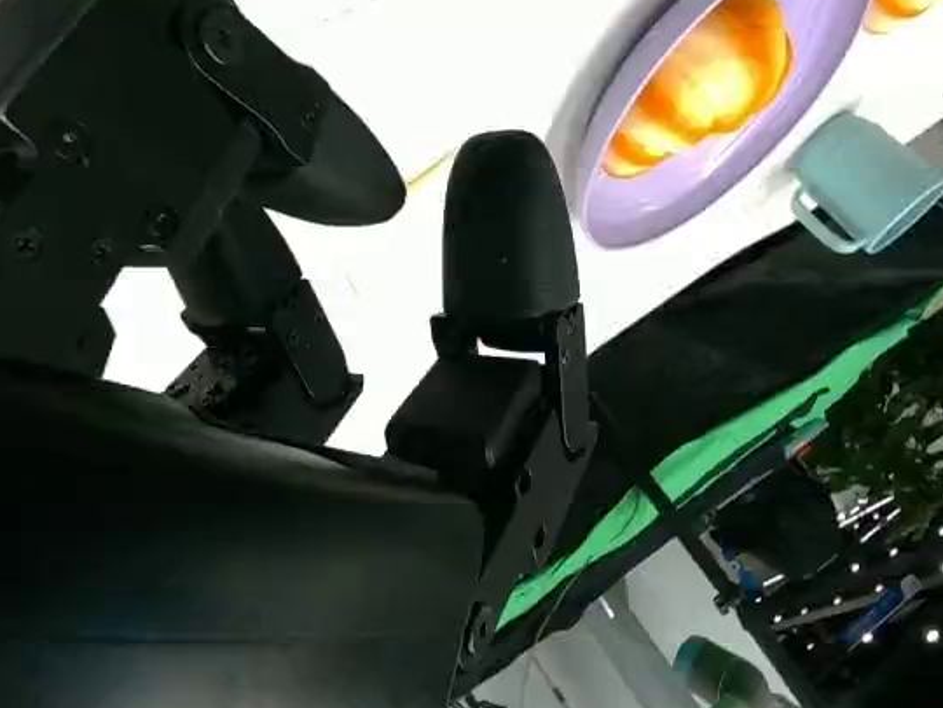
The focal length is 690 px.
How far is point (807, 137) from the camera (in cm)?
54.0
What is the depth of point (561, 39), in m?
0.278
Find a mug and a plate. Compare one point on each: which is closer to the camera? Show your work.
Mug: at (863, 179), depth ≈ 52.0 cm
Plate: at (636, 205), depth ≈ 41.9 cm
Compare the depths: 41.9 < 52.0
Answer: plate
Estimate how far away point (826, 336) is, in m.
1.018
